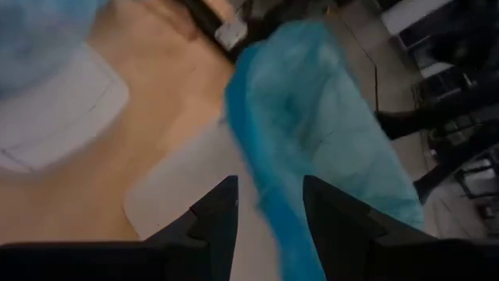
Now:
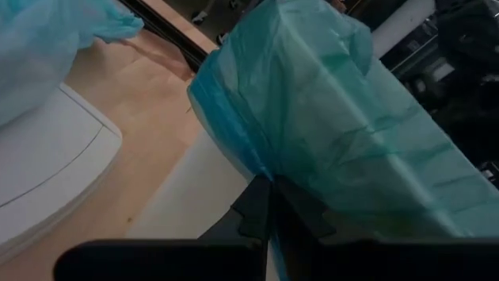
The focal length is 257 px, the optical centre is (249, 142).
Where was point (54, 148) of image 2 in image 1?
[73, 98]
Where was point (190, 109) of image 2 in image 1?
[192, 70]
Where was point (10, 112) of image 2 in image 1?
[42, 67]
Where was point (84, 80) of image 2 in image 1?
[98, 33]
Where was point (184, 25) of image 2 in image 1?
out of view
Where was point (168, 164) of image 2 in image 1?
[166, 119]
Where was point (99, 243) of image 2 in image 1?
on the gripper
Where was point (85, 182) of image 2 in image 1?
[97, 128]
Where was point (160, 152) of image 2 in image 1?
[160, 108]
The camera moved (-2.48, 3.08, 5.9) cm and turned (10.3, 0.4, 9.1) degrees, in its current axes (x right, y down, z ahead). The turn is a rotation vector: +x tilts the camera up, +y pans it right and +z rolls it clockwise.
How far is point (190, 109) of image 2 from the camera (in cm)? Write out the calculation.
In image 1: (192, 70)
Lens distortion: small
Without the rotation = (192, 70) rotated by (-10.3, -0.4, -9.1) degrees = (185, 127)
Disparity in y = 127 - 109 = 18 px
Pixels from centre = 127 - 142 = -15 px
Depth = (focal length * move down - pixels from centre * move ahead) / disparity = (257 * 3.08 - (-15) * 5.9) / 18 = (791.56 - (-88.5)) / 18 = 880.06 / 18 = 48.9 cm
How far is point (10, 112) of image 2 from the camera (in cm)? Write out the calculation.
In image 1: (42, 67)
Lens distortion: small
Without the rotation = (42, 67) rotated by (-10.3, -0.4, -9.1) degrees = (39, 147)
Disparity in y = 147 - 112 = 35 px
Pixels from centre = 147 - 142 = 5 px
Depth = (focal length * move down - pixels from centre * move ahead) / disparity = (257 * 3.08 - 5 * 5.9) / 35 = (791.56 - 29.5) / 35 = 762.06 / 35 = 21.8 cm
